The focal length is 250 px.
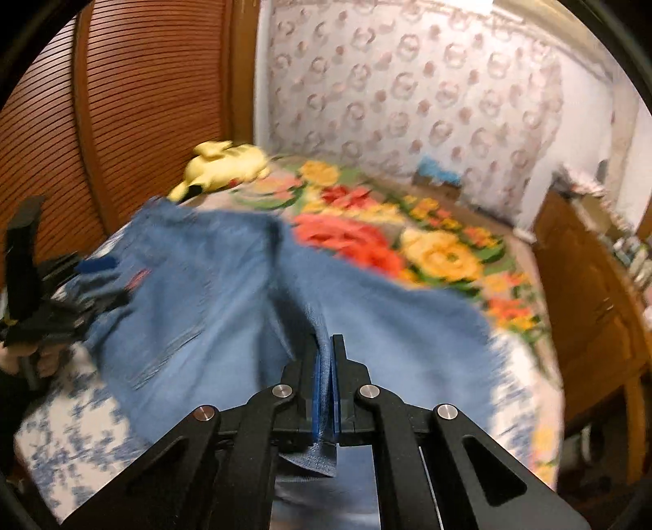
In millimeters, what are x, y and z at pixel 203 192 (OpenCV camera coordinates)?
(-473, -336, 861)

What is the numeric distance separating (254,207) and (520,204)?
1.769 metres

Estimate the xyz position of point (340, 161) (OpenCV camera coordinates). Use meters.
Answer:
(0.108, -0.907, 1.813)

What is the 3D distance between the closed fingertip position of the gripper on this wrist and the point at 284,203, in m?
0.925

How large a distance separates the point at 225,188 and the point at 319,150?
1.133 m

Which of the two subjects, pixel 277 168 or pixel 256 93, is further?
pixel 256 93

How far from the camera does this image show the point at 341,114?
5.134 feet

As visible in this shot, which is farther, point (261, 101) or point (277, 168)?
point (261, 101)

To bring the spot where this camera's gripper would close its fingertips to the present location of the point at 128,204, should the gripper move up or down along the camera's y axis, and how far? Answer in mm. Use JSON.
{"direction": "up", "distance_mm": 306}

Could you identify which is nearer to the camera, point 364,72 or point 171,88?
point 171,88

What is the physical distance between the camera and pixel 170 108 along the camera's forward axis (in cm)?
66.0

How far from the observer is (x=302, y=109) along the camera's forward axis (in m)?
1.627

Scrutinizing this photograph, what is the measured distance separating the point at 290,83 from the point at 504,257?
183.1 cm

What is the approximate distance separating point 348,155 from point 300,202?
1.026m

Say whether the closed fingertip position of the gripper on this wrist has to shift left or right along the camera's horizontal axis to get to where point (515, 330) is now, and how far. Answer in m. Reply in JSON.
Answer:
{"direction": "right", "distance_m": 0.550}

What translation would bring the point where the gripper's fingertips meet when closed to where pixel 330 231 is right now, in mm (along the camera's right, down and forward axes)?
(14, -202, 738)

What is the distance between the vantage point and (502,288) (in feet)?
2.413

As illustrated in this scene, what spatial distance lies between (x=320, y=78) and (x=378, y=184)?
3.322 feet

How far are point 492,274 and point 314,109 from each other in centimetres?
164.4

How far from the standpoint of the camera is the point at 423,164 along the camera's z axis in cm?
158.6

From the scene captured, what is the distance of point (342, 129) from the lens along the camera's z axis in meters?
1.635

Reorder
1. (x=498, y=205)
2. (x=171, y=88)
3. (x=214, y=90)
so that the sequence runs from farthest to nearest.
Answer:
(x=498, y=205) → (x=214, y=90) → (x=171, y=88)

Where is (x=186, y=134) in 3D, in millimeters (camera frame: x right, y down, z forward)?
(-570, -592, 800)

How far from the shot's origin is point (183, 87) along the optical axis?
659 mm

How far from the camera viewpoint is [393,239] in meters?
0.877

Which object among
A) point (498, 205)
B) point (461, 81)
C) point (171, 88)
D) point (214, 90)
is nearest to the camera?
point (171, 88)

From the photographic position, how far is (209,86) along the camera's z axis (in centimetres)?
77.5
